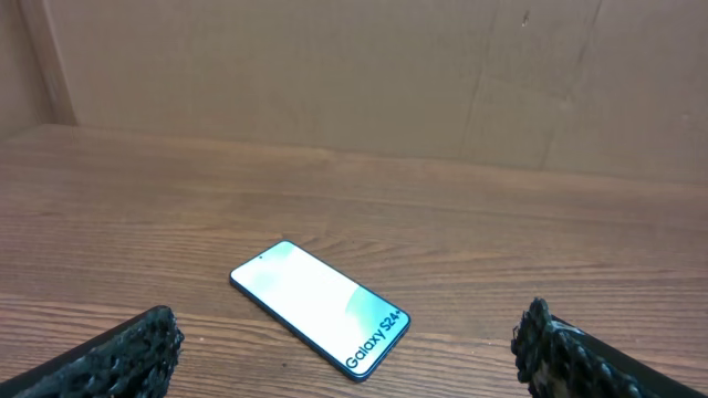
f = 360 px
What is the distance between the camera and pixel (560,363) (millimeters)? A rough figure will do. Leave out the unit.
79
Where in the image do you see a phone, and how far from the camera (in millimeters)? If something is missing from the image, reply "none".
(321,307), 303 mm
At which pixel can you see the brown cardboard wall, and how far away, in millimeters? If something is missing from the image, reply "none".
(365,66), 561 mm
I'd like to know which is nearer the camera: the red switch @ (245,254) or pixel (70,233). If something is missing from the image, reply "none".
none
